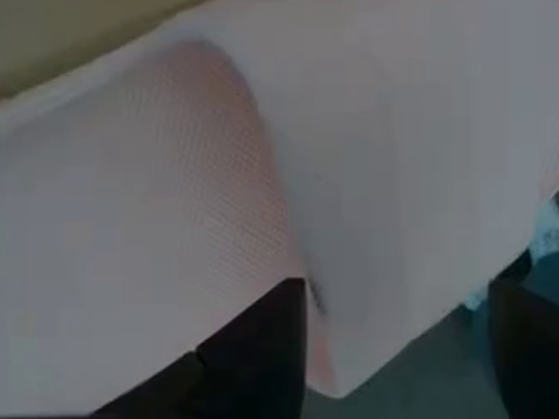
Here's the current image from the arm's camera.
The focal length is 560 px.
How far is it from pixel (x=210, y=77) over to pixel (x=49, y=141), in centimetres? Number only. 4.9
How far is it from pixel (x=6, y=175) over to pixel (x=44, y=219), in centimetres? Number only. 1.6
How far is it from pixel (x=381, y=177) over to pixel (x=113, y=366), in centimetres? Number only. 12.5
